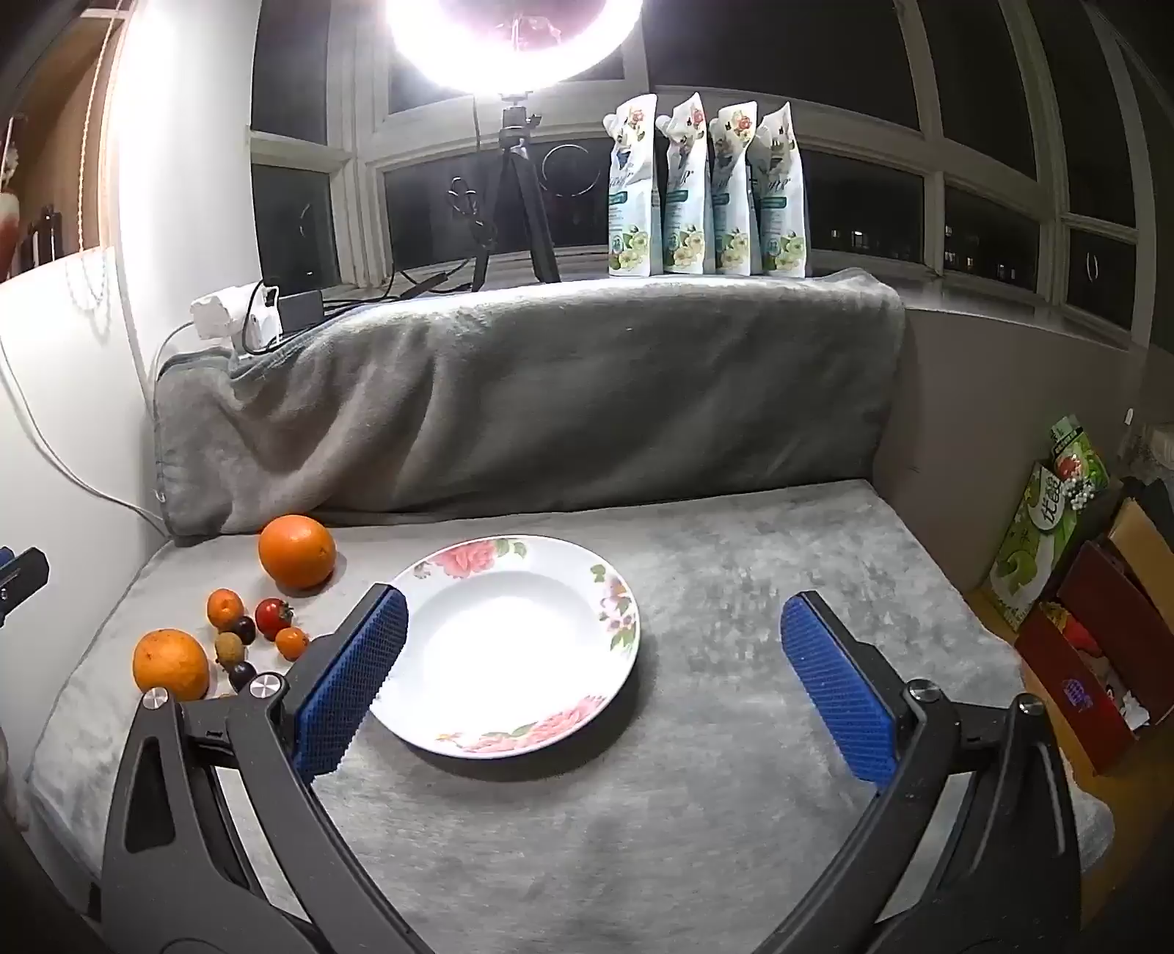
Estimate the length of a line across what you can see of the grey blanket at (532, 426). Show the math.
Real size ≈ 19.9 cm
Edges: (523, 288), (538, 511)
Apparent size = sqrt((538 - 523)^2 + (511 - 288)^2) = 224 px
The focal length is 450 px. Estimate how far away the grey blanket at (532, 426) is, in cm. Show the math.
Depth = focal length * real size / apparent size = 450 * 19.9 / 224 = 40.0 cm
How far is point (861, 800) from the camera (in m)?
0.15
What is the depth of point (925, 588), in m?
0.27
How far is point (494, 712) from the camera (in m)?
0.23
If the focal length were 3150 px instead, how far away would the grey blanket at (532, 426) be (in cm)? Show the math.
Depth = focal length * real size / apparent size = 3150 * 19.9 / 224 = 279.8 cm
